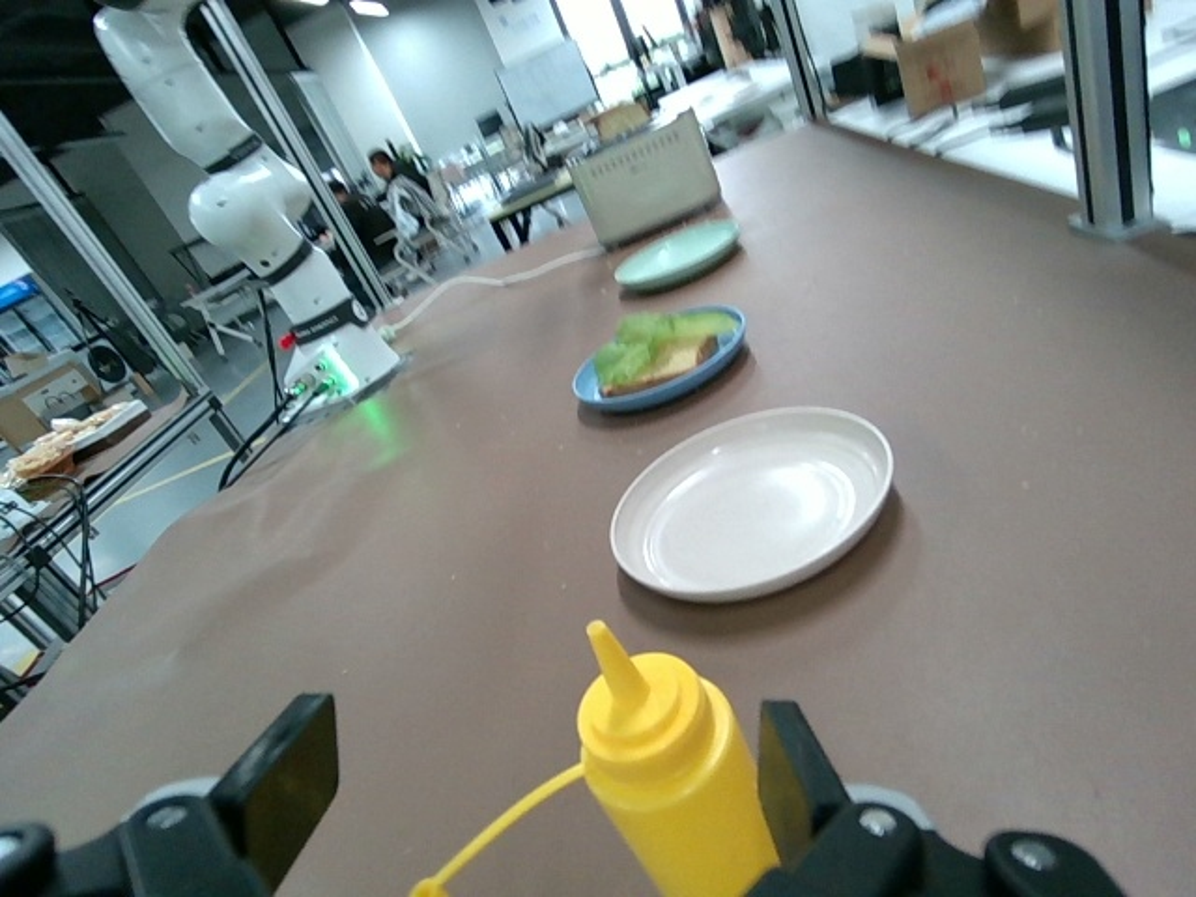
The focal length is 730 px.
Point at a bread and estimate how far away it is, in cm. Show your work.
Location: (683, 355)
Edges: (603, 395), (715, 339)
Span in pixels = sqrt((715 - 603)^2 + (395 - 339)^2) = 125 px
Real span ≈ 13.0 cm
Depth = focal length * real span / span in pixels = 730 * 13.0 / 125 = 75.9 cm
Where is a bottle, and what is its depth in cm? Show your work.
Location: (666, 757)
Edges: (591, 791), (739, 728)
Span in pixels = sqrt((739 - 591)^2 + (791 - 728)^2) = 161 px
Real span ≈ 4.5 cm
Depth = focal length * real span / span in pixels = 730 * 4.5 / 161 = 20.4 cm
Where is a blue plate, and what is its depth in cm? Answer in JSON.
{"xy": [587, 391], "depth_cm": 78.8}
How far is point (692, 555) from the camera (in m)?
0.489
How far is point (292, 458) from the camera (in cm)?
108.4
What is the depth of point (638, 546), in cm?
51.6
